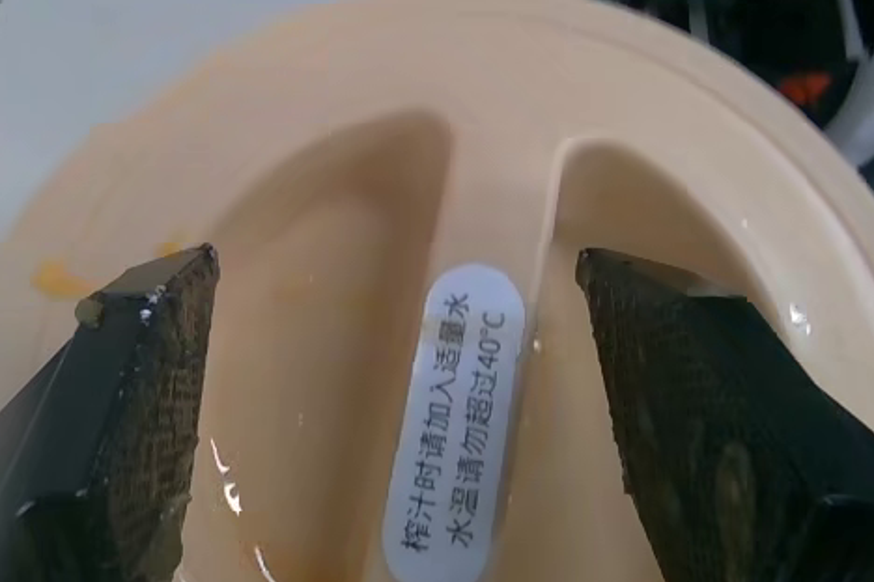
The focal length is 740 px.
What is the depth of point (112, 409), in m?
0.065
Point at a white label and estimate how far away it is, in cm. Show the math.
Pixel: (443, 497)
Edge pixels: (404, 423), (506, 439)
Apparent span = sqrt((506 - 404)**2 + (439 - 423)**2) = 103 px
True span ~ 1.2 cm
Depth = focal length * true span / apparent span = 740 * 1.2 / 103 = 8.6 cm
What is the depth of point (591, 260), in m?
0.109
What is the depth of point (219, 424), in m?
0.115
